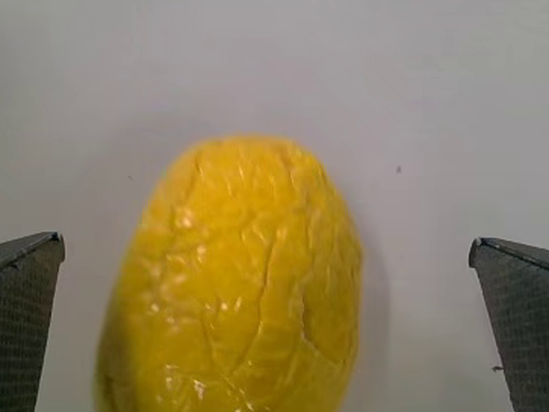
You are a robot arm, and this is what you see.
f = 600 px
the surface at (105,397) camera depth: 9.6 centimetres
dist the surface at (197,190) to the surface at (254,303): 2.6 centimetres
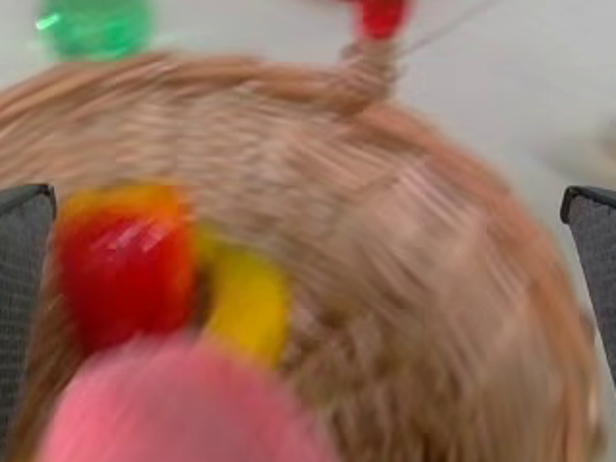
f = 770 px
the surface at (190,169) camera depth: 28.3 centimetres
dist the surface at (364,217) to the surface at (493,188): 4.7 centimetres
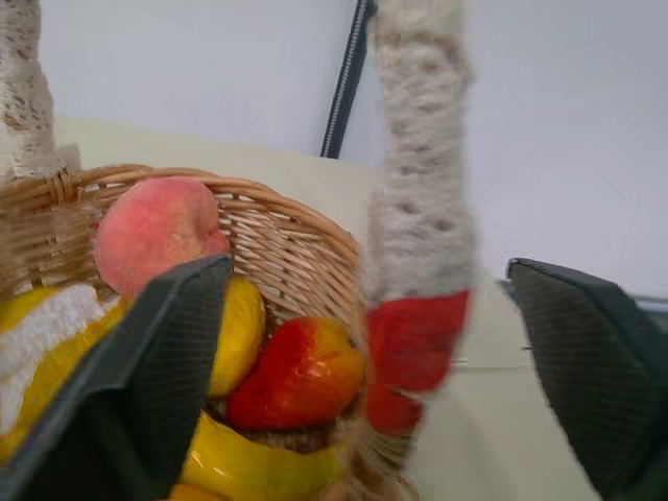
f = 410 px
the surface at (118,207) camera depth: 19.9 centimetres
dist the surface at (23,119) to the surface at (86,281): 10.0 centimetres
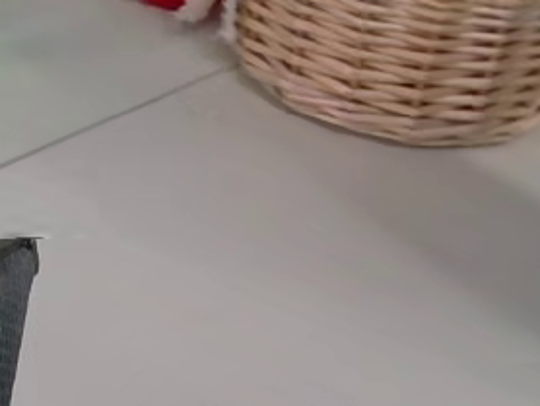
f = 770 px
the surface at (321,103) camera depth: 39.4 centimetres
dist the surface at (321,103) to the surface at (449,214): 8.8 centimetres
